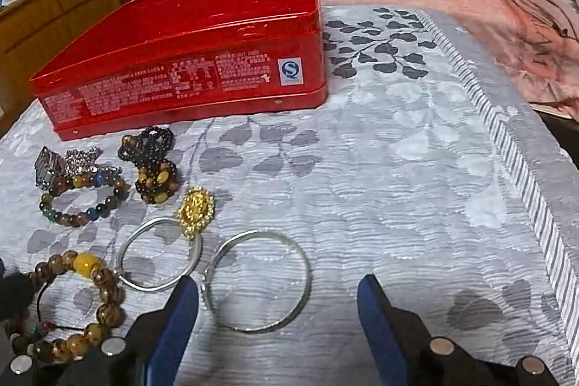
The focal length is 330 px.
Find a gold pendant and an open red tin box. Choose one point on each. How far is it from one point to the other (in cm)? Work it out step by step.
Gold pendant: at (195, 211), depth ≈ 17.3 cm
Open red tin box: at (191, 62), depth ≈ 20.3 cm
Gap in the image plane ≈ 9.9 cm
Depth gap = 20.3 - 17.3 = 3.0 cm
Distance = √(gap in the image plane² + depth gap²) = √(9.9² + 3.0²) = 10.3 cm
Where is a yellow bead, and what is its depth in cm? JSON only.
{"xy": [86, 265], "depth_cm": 15.2}
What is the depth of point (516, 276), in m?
0.122
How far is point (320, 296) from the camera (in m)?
0.136
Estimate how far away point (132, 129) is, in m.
0.247
